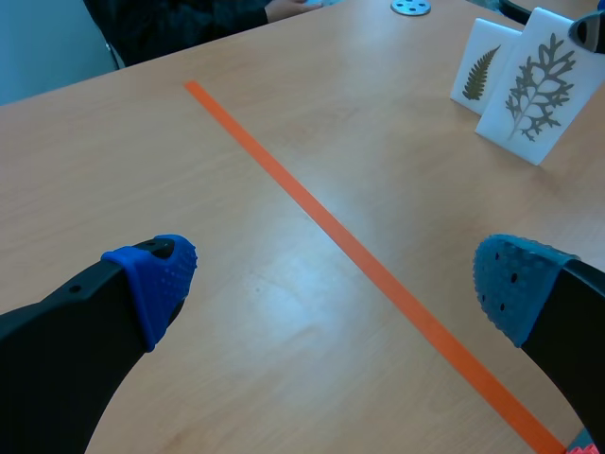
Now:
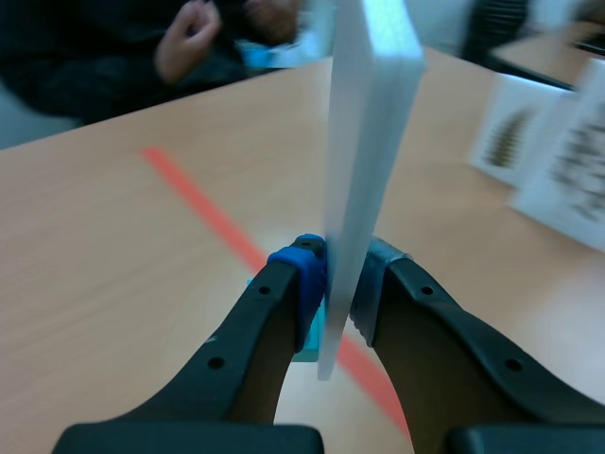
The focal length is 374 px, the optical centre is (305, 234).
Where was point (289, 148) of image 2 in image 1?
[300, 82]
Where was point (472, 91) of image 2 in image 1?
[467, 33]
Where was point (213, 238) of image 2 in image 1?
[239, 148]
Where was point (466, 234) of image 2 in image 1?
[433, 150]
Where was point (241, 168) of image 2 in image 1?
[261, 98]
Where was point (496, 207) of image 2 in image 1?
[463, 131]
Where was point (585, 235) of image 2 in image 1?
[528, 154]
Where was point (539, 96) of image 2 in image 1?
[504, 37]
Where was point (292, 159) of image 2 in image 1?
[302, 91]
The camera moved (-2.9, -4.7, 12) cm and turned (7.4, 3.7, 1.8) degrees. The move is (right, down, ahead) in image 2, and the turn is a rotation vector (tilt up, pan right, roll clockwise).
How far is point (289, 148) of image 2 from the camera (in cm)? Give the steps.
In image 1: (300, 82)
Lens distortion: small
Corrected for the turn = (300, 82) rotated by (-7.4, -3.7, -1.8) degrees = (273, 136)
Parallax in x = 273 - 289 = -16 px
Pixels from centre = 273 - 305 = -32 px
Depth = (focal length * move right - pixels from centre * move ahead) / parallax = (374 * (-2.9) - (-32) * 12) / (-16) = (-1084.6 - (-384)) / (-16) = -700.6 / (-16) = 43.8 cm
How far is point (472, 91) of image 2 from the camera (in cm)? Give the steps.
In image 1: (467, 33)
Lens distortion: small
Corrected for the turn = (467, 33) rotated by (-7.4, -3.7, -1.8) degrees = (426, 91)
Parallax in x = 426 - 472 = -46 px
Pixels from centre = 426 - 305 = 121 px
Depth = (focal length * move right - pixels from centre * move ahead) / parallax = (374 * (-2.9) - 121 * 12) / (-46) = (-1084.6 - 1452) / (-46) = -2536.6 / (-46) = 55.1 cm
